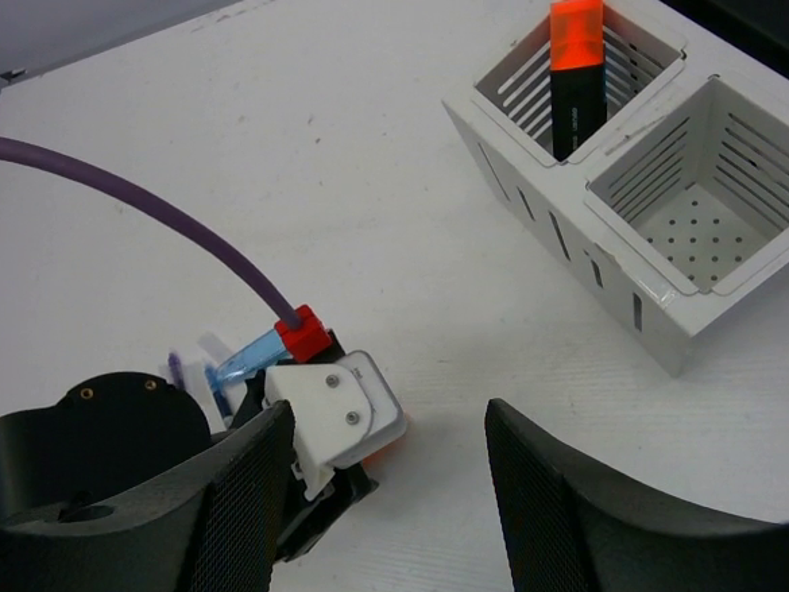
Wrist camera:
Q1. Report the distance the orange highlighter at pixel 577,70 lies ahead of the fingertips along the gripper's heading. Roughly is fine.
A1. 20 centimeters

Q2. Report the distance the white container at pixel 683,205 lies ahead of the fingertips along the gripper's heading. Roughly is fine.
A2. 20 centimeters

Q3. Left or right: where is the orange highlighter at pixel 577,70 relative to the jaws?
A3. Right

Q4. How far should the hand move laterally to line up with the white container at pixel 683,205? Roughly is fine.
A4. 18 centimeters to the right

